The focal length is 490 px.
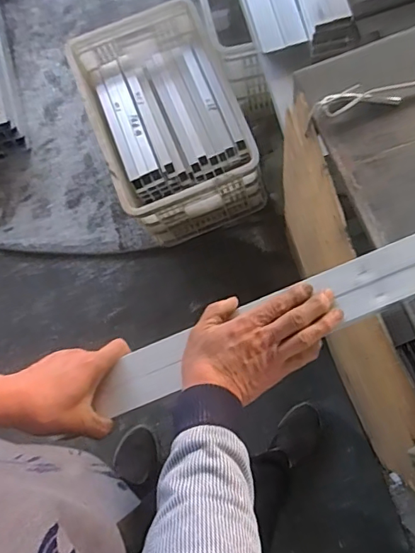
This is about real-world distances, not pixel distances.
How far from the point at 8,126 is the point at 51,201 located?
0.720 feet

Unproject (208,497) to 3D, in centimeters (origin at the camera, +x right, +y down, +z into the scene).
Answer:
(0.3, 17.9, 39.0)

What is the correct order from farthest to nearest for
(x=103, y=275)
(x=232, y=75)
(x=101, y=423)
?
(x=103, y=275), (x=232, y=75), (x=101, y=423)

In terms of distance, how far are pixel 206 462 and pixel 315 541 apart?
892 mm

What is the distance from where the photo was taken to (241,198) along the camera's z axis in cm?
130.5

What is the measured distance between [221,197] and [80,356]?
768mm

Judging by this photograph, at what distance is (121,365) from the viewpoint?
570 mm

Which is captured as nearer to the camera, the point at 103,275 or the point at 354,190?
the point at 354,190

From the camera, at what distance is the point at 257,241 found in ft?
4.508

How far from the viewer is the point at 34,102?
1591 mm

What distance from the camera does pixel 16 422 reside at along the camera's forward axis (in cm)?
50.4

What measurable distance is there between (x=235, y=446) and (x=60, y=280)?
109.6 centimetres

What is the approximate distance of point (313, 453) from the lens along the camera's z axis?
3.890 ft

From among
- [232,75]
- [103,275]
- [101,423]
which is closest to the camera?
[101,423]

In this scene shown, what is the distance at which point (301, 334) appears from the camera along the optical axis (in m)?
0.498

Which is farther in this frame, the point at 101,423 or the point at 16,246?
the point at 16,246

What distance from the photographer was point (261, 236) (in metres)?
1.372

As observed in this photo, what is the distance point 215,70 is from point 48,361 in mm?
900

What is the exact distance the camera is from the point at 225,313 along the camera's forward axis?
540mm

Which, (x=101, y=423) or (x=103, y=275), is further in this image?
(x=103, y=275)

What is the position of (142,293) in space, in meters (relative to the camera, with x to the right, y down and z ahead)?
(-0.167, 0.053, 1.398)

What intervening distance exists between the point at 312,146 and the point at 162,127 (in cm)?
70.7

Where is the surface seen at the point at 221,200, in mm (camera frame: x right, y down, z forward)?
(46, -187, 1277)
